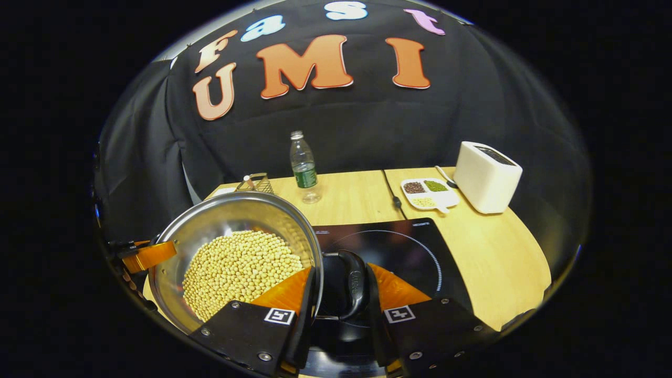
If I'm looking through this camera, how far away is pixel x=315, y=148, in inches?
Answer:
About 27.0 inches
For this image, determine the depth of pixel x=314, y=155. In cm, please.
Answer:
About 70.3 centimetres
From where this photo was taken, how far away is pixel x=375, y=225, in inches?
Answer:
About 12.6 inches
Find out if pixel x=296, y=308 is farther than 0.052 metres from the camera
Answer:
Yep
